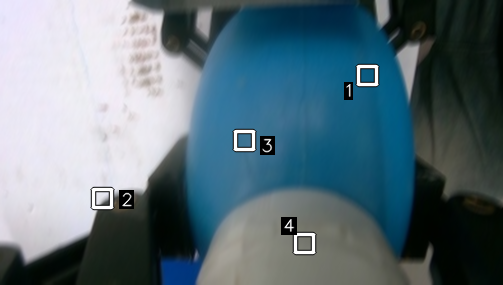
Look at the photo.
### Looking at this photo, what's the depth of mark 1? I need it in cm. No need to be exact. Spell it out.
seven centimetres

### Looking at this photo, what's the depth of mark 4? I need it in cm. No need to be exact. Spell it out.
five centimetres

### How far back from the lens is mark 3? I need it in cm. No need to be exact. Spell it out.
seven centimetres

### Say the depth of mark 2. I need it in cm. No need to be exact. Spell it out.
thirty-two centimetres

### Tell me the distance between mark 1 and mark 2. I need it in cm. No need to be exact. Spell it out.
thirty-three centimetres

